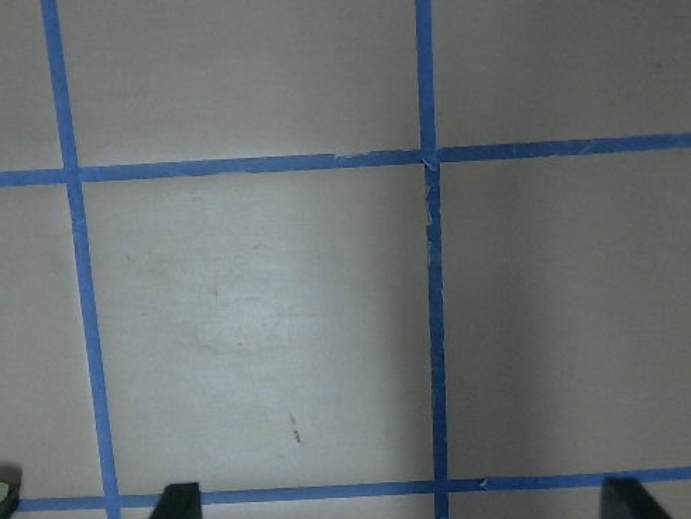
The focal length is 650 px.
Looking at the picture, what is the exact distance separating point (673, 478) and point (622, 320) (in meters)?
0.129

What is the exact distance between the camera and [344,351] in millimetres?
463

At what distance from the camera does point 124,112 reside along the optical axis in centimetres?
43.2

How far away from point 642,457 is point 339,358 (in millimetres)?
234

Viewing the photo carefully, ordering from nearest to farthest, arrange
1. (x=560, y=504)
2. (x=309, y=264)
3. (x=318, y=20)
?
(x=318, y=20)
(x=309, y=264)
(x=560, y=504)

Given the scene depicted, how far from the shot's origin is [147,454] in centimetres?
47.8

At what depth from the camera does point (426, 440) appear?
1.560 feet

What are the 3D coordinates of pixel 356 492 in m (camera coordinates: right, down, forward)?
(0.008, 0.172, 0.482)

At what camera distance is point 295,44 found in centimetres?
42.4

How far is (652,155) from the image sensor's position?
1.430 feet

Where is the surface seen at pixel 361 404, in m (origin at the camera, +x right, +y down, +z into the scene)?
(0.012, 0.104, 0.470)

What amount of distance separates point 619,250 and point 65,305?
38.5 centimetres

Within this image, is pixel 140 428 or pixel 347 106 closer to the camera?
pixel 347 106

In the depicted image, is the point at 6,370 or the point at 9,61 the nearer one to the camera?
the point at 9,61

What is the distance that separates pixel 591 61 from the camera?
0.425m

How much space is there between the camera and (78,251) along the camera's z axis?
45.0cm

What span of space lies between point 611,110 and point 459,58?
0.107m

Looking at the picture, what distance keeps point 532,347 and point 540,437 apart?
2.72 inches

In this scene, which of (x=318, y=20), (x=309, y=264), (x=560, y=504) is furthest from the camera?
(x=560, y=504)

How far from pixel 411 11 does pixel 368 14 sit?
0.089 feet

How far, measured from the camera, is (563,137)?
434 millimetres

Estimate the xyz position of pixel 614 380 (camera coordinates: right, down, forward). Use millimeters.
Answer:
(191, 86, 466)

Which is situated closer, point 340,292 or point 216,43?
point 216,43
